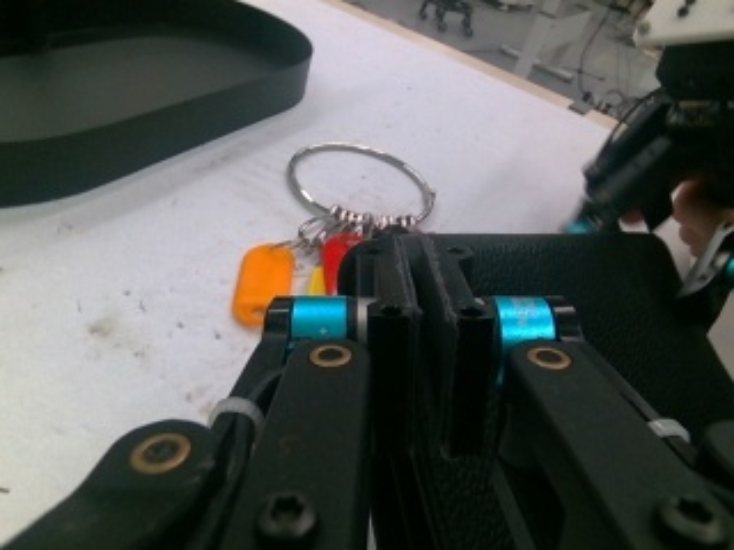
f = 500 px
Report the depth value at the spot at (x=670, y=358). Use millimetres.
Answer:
approx. 183mm
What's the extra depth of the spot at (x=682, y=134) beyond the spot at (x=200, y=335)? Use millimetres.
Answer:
approx. 55mm
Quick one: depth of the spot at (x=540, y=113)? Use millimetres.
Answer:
approx. 473mm
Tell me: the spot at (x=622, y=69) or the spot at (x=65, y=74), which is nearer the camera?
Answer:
the spot at (x=65, y=74)
